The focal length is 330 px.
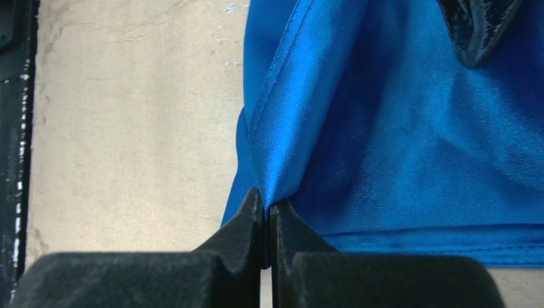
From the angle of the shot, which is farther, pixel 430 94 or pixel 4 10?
pixel 4 10

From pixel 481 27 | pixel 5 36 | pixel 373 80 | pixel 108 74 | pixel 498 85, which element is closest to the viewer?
pixel 481 27

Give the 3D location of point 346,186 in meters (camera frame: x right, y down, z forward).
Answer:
(0.036, 0.016, 0.160)

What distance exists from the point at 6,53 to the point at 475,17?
0.42 metres

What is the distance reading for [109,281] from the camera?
0.103 ft

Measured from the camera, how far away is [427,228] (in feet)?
0.47

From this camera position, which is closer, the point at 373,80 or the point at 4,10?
the point at 373,80

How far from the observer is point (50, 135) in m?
0.29

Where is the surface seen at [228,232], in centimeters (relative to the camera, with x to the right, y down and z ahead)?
(-1.2, 2.2, 9.1)

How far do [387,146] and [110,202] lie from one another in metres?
0.20

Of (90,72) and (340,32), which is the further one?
(90,72)

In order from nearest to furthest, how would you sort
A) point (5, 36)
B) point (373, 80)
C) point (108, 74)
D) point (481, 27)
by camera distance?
point (481, 27) → point (373, 80) → point (108, 74) → point (5, 36)

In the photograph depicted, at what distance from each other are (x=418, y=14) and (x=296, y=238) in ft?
0.43

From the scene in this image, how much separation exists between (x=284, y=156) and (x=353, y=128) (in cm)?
6.1

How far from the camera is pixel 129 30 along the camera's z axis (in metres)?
0.27

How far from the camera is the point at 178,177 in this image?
21.7 cm

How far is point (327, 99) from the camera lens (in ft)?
0.41

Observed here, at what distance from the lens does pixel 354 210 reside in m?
0.16

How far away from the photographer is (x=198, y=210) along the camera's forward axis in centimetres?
20.5

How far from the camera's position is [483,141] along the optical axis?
0.447ft

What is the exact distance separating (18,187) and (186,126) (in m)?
0.20

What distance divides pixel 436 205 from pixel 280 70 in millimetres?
88

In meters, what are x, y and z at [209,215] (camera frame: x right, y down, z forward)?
(-0.038, 0.038, 0.200)
